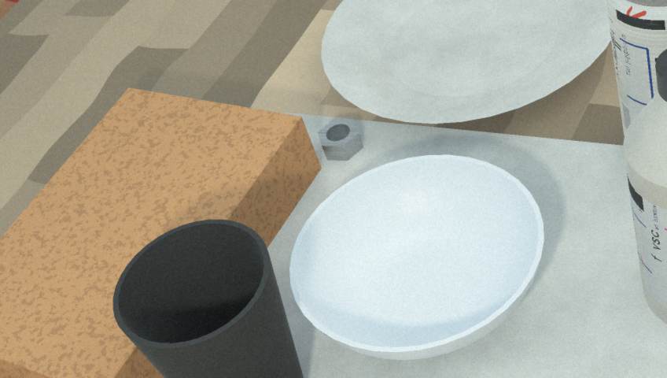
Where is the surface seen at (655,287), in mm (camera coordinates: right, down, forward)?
(165, 51, 592)

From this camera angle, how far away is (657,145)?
52.9 cm

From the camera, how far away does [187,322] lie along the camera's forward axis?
0.629 meters

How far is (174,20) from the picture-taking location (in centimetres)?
94.2

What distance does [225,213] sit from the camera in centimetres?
68.7

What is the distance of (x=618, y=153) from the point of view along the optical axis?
2.302ft

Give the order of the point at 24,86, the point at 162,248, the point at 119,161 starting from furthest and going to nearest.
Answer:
the point at 24,86, the point at 119,161, the point at 162,248

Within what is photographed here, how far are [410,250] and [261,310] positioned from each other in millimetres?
152

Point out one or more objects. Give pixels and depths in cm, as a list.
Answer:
- bowl [418, 257]: 68.1 cm

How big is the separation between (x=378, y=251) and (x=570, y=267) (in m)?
0.113

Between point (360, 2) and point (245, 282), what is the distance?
30.9 cm

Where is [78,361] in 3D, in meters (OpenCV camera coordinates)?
(-0.140, 0.094, 0.635)

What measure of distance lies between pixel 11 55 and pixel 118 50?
0.105 m

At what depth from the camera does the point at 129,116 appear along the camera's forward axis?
782 mm

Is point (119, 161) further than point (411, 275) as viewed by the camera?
Yes

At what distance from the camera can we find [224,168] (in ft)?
2.349

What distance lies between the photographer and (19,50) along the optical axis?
97.5 centimetres

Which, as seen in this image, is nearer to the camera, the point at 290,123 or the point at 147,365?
the point at 147,365
